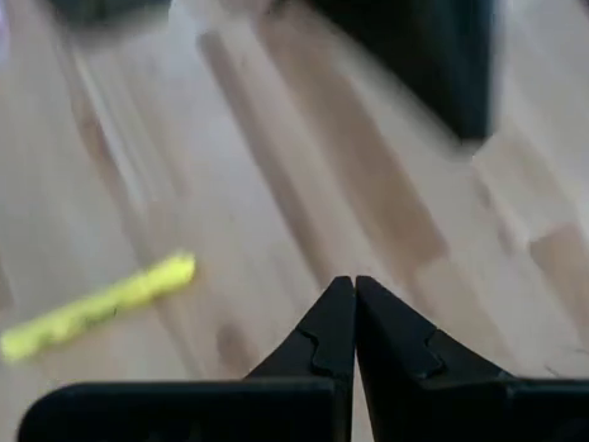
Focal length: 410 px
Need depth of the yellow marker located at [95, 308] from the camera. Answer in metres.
0.255 meters
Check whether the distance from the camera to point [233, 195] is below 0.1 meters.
no
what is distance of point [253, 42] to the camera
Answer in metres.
0.312 meters
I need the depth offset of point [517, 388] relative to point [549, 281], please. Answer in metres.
-0.217 meters
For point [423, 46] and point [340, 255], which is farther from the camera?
point [340, 255]
